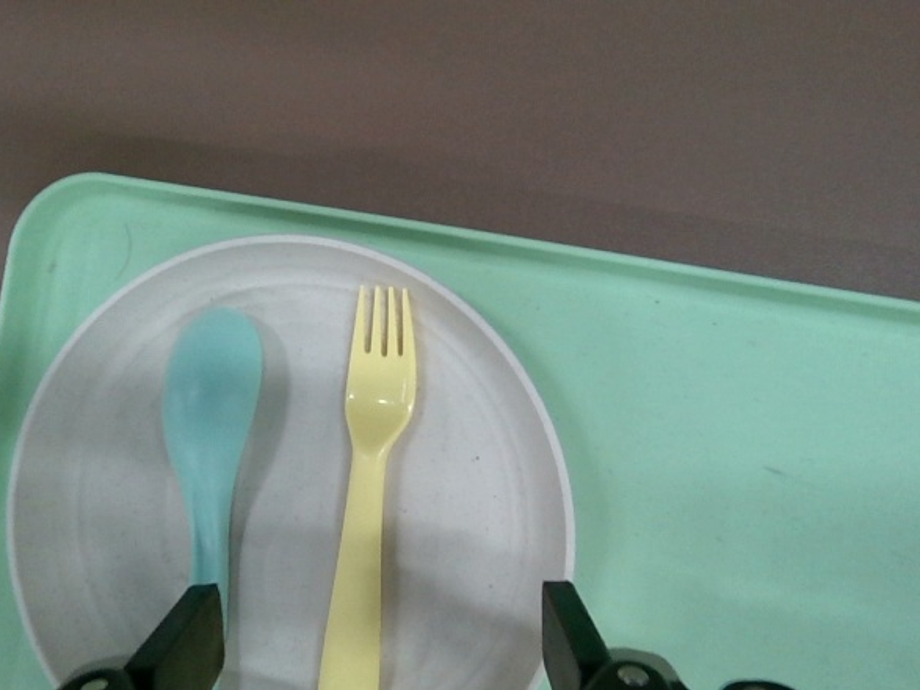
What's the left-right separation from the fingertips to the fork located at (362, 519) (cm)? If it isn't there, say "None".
Left: 1.0 cm.

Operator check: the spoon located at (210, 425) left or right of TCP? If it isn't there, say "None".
Left.

